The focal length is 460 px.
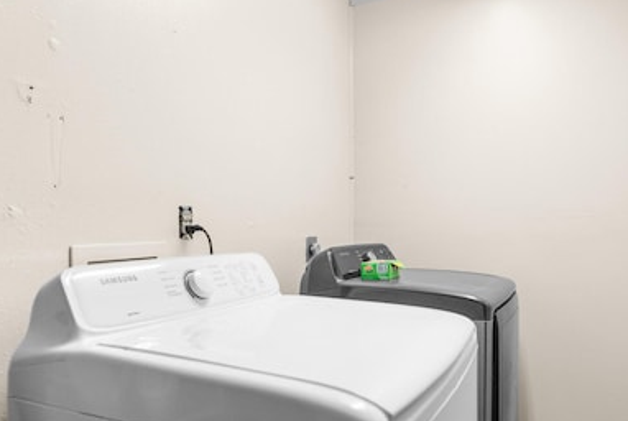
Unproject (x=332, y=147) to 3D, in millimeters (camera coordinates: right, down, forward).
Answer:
(107, -320, 2358)

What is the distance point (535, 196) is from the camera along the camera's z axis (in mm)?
2096

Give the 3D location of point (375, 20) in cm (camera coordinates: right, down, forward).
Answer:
(35, -104, 254)

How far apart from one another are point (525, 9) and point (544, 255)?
1188 millimetres

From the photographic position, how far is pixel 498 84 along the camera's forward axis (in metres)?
2.20

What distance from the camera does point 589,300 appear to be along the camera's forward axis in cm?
197

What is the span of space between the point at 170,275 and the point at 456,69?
1.84 metres

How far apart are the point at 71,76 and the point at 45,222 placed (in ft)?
1.12

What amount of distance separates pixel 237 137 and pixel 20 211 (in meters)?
0.78

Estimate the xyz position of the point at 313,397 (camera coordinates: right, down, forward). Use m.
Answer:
(0.00, 0.23, 0.57)

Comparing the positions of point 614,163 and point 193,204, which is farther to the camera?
point 614,163

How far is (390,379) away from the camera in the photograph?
0.62 meters

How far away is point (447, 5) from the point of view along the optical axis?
2.33m

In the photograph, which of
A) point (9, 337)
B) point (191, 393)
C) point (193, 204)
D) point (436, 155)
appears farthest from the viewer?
point (436, 155)

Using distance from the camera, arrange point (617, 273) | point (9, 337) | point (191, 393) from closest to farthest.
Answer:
point (191, 393), point (9, 337), point (617, 273)

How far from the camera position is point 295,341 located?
0.80 m

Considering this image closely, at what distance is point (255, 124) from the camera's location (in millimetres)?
1773

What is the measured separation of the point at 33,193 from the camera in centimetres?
104

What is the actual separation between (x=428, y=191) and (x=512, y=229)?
0.46m

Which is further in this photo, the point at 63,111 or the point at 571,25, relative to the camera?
the point at 571,25

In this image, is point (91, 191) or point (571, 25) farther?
point (571, 25)

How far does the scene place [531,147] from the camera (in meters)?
2.12

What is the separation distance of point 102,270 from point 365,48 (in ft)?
6.66
